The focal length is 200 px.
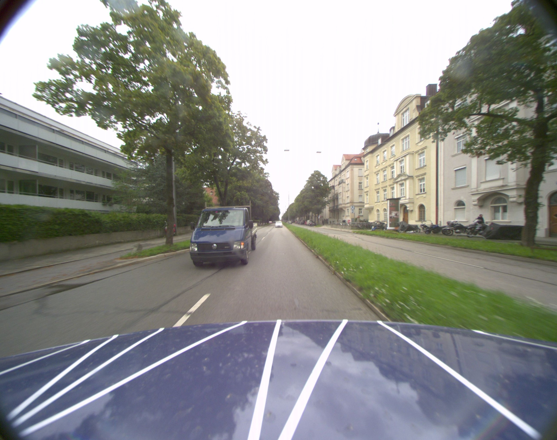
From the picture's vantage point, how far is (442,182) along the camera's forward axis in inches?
921

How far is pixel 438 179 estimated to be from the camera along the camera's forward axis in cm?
2389

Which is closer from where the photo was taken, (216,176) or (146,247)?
(146,247)

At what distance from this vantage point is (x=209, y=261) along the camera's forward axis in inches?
242

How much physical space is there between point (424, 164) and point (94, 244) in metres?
35.4

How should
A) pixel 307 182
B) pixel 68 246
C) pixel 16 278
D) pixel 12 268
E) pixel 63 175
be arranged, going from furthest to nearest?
pixel 307 182
pixel 63 175
pixel 68 246
pixel 12 268
pixel 16 278

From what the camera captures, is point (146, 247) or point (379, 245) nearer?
point (146, 247)

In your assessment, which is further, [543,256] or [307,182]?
[307,182]

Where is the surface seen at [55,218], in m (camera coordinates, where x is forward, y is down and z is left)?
(9.06, -0.18, 10.37)

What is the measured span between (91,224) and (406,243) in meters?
19.8

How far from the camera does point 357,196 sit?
5353 cm

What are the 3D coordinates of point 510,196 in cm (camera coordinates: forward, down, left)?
(1607, -208, -1894)

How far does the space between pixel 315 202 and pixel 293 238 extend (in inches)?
1733

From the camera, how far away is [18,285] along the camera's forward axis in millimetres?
5388

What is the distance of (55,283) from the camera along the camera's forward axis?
5.59 metres

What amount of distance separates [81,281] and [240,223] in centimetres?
508

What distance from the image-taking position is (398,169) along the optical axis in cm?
3111

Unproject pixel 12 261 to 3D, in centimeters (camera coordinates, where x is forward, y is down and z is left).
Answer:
(766, 154, 1046)

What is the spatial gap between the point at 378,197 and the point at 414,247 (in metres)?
30.0

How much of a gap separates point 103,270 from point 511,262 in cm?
1570

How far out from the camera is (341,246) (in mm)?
8644

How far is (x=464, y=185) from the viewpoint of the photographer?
20.9 meters

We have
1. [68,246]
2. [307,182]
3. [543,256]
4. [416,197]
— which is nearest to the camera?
[543,256]
